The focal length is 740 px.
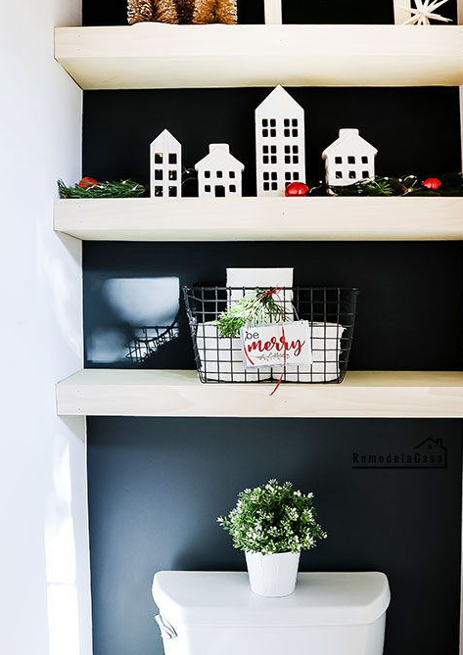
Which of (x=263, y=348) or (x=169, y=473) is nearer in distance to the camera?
(x=263, y=348)

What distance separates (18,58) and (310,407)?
0.82 metres

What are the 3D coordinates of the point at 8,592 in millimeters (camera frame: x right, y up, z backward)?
(-361, -431, -1218)

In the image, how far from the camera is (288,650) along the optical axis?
58.7 inches

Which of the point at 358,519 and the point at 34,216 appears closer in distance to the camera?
the point at 34,216

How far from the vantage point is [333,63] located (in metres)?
1.51

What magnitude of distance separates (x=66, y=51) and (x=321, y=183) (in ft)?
1.90

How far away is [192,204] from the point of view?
1451 millimetres

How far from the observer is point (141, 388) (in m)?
1.48

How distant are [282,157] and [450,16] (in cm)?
54

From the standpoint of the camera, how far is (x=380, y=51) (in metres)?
1.45

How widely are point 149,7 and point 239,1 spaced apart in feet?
0.86

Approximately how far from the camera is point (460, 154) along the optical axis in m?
1.65

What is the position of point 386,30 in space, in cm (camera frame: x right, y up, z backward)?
(30, 58, -145)

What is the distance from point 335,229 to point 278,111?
29 cm

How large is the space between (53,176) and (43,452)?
540mm

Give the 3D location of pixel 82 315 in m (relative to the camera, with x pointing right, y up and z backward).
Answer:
(-0.34, 0.03, -1.72)

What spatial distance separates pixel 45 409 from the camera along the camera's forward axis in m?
1.43

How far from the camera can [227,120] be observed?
170 centimetres

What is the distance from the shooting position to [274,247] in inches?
66.4
